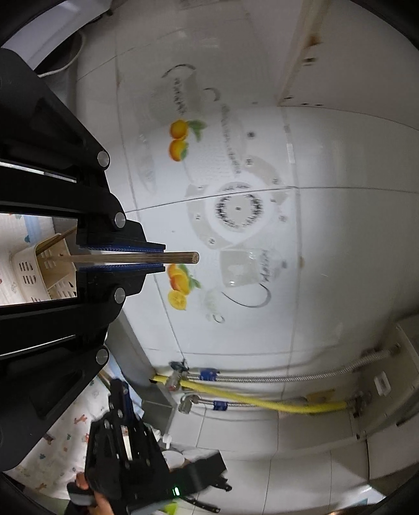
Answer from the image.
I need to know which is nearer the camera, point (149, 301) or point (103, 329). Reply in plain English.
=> Pretty sure it's point (103, 329).
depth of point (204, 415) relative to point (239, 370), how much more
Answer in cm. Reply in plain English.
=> Looks like 9.9 cm.
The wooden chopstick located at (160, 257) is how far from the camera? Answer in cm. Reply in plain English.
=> The camera is 11.2 cm from the wooden chopstick located at (160, 257).
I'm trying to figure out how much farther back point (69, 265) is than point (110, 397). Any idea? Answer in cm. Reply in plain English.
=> Estimated 9.5 cm.
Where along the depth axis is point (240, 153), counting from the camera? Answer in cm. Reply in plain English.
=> Close to 24.4 cm.
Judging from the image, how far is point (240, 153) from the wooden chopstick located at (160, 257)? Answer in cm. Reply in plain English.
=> Looks like 20.8 cm.
